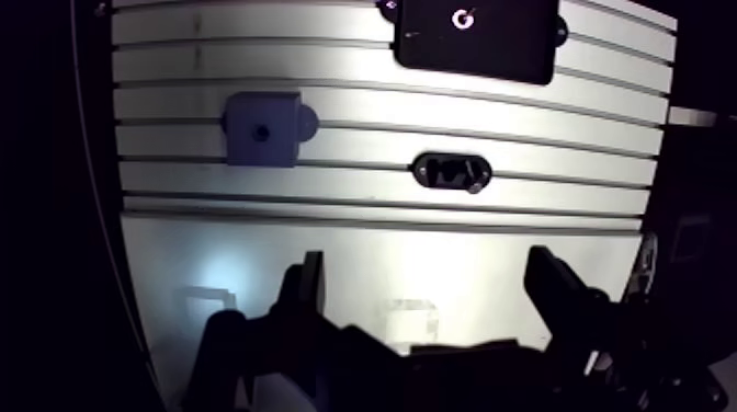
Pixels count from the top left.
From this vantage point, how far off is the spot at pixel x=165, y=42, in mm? Somewhere near 459 mm.
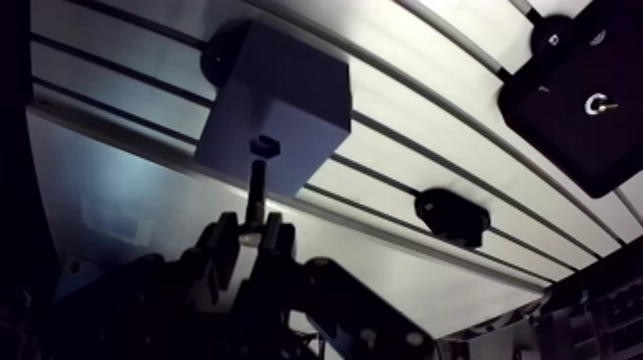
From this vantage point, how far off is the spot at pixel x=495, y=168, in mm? Somewhere near 322 mm.
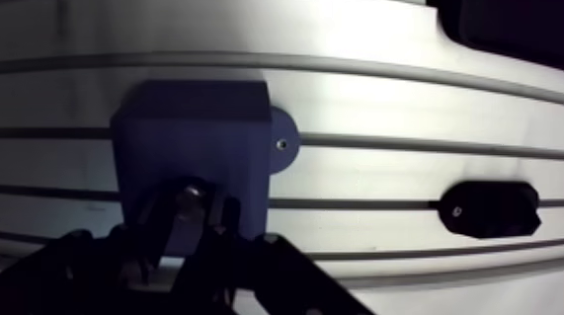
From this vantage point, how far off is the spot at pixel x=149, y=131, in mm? Somewhere near 159 mm.
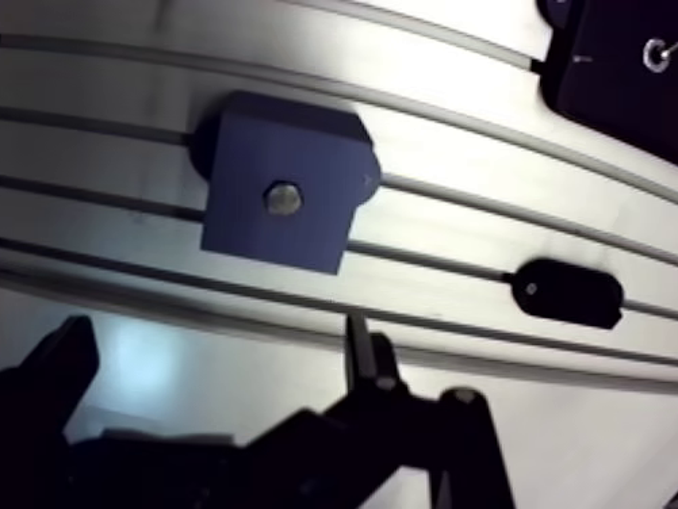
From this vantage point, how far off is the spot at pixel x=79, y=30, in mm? Somewhere near 267 mm.
